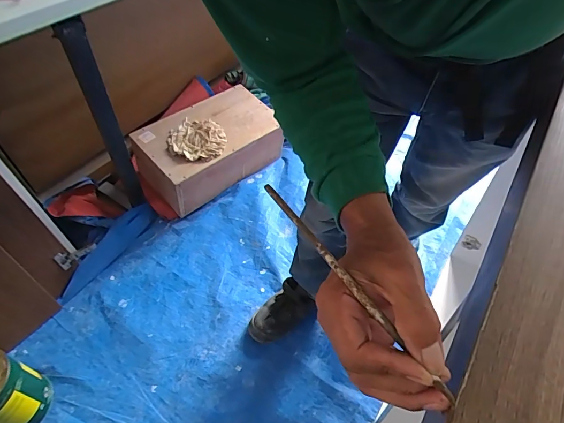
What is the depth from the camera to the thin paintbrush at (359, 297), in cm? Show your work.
Edges: (266, 184), (454, 404)
Physical size across the view ≈ 20.2 cm
Size in pixels = √((454 - 266)² + (404 - 184)²) = 289 px
Focal length ≈ 370 px
Distance from the camera = focal length × physical size / size in pixels = 370 × 20.2 / 289 = 25.9 cm
